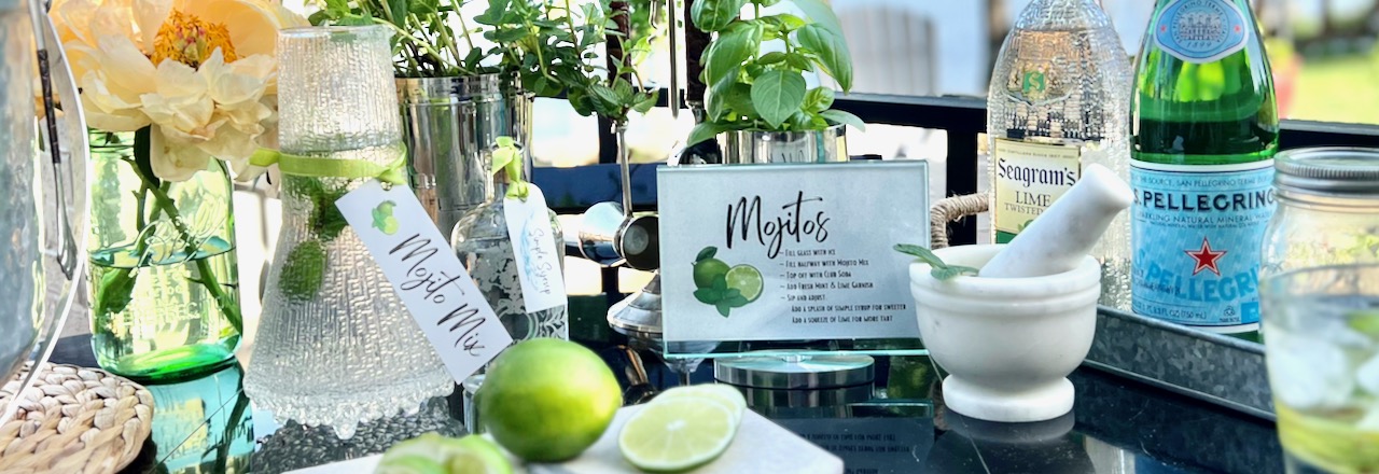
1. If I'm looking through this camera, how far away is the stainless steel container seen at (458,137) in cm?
123.9 cm.
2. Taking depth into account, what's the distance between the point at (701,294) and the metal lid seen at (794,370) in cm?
7.8 cm.
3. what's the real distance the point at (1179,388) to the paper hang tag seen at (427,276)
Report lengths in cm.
45.8 cm.
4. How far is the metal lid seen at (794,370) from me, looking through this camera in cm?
119.5 cm.
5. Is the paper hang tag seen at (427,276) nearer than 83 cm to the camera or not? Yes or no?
No.
